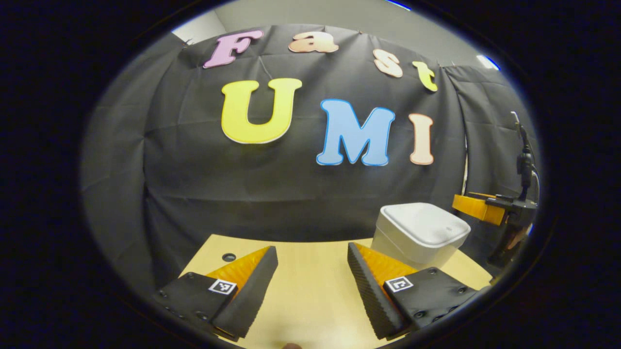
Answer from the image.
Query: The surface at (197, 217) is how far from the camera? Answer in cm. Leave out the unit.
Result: 60.8
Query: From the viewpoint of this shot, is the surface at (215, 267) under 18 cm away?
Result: no
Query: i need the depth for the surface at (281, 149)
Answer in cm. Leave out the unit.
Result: 60.9
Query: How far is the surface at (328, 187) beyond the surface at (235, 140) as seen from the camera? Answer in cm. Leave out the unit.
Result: 11.1
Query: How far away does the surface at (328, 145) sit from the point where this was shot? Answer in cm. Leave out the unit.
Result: 62.8
